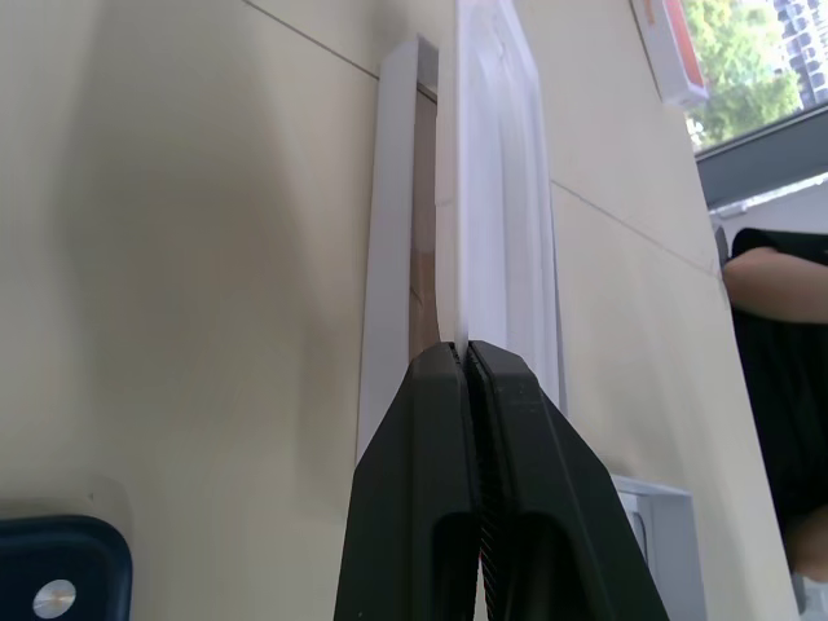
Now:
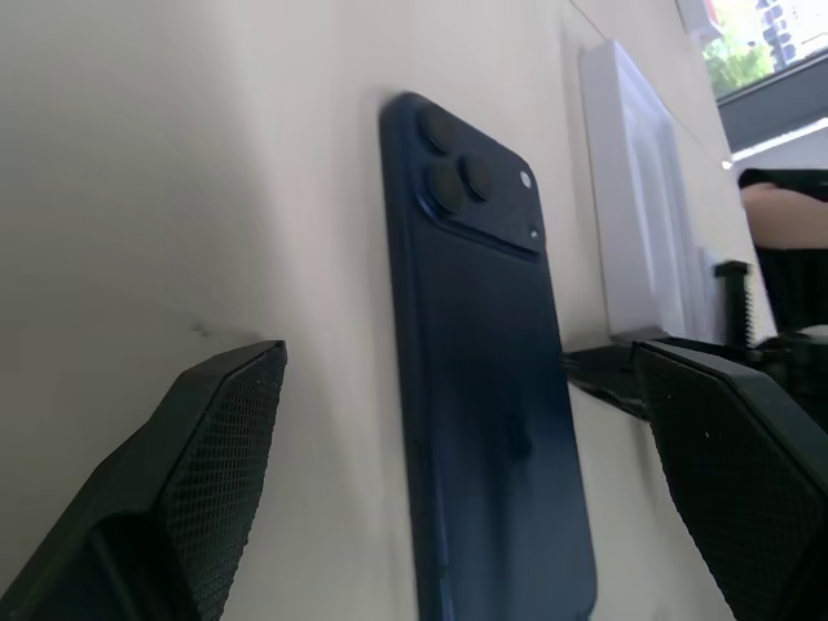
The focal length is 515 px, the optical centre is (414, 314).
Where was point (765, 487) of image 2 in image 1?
on the gripper
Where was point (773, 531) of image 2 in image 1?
on the gripper
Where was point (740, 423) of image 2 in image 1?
on the gripper
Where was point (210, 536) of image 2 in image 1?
on the gripper
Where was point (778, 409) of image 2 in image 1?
on the gripper
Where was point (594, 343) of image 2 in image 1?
out of view
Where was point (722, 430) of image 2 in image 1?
on the gripper
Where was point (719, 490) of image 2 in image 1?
on the gripper
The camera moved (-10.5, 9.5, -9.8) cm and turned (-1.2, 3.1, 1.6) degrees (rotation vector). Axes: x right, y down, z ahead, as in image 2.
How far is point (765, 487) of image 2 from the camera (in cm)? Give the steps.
Match in image 1: it moves with the camera, so can't triangulate
Estimated depth ≈ 6.4 cm
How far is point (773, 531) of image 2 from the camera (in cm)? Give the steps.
Match in image 1: it moves with the camera, so can't triangulate
Estimated depth ≈ 6.3 cm
